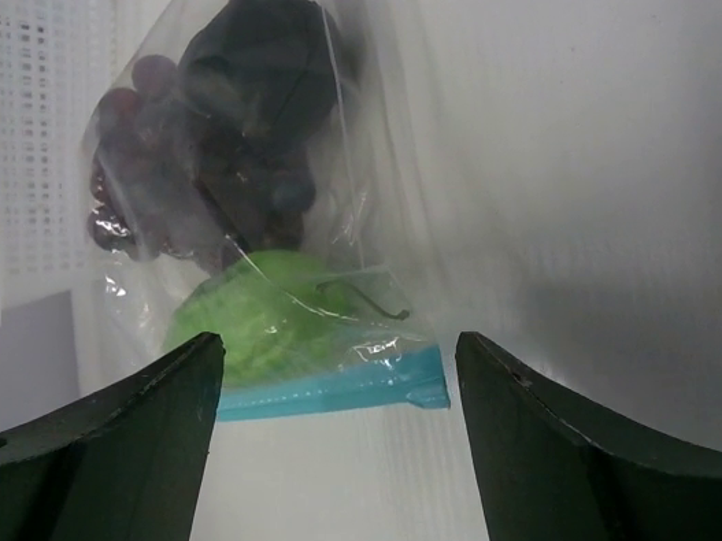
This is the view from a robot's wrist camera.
<question>Estimate the camera's range to the surface at [599, 371]. I need it in cm. Digits only.</question>
<answer>14</answer>
<question>The surface at [199, 154]: more than 9.4 centimeters from the lens or not?</question>
<answer>Yes</answer>
<question>Please report the distance between the lens and the surface at [299, 337]. I need it in cm. Digits only.</question>
<answer>18</answer>
